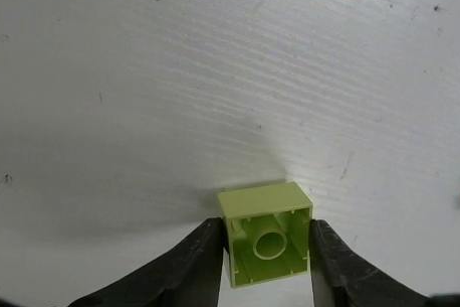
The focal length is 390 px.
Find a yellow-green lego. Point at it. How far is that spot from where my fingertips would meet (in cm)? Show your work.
Where the fingertips would meet: at (264, 227), depth ≈ 14.9 cm
Yellow-green lego: at (267, 218), depth ≈ 14.6 cm
Ahead = object depth − fingertip depth = 14.6 − 14.9 = -0.3 cm
Right of the fingertips ≈ 0.1 cm
Down from the fingertips ≈ -0.4 cm
Distance = √(ahead² + right² + down²) = √((-0.3)² + 0.1² + (-0.4)²) = 0.5 cm
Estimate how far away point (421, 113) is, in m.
0.168
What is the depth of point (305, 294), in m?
0.192
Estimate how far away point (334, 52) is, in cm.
14.3
